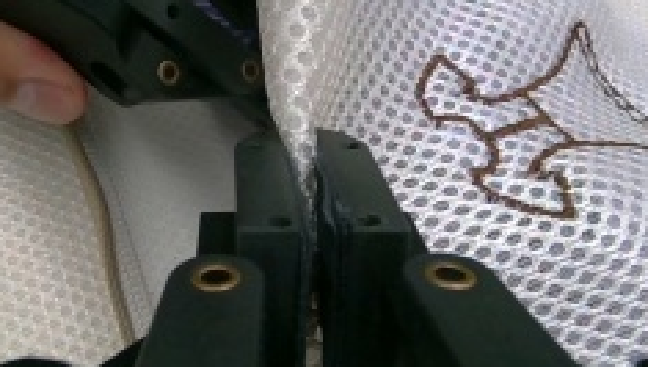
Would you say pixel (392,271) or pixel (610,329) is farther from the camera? Pixel (610,329)
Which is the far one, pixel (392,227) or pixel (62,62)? Pixel (62,62)
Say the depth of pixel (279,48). 10.5 cm
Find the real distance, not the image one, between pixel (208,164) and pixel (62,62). 6.7 cm
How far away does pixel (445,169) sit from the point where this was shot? 14.4 cm
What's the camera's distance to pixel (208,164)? 18.7 cm
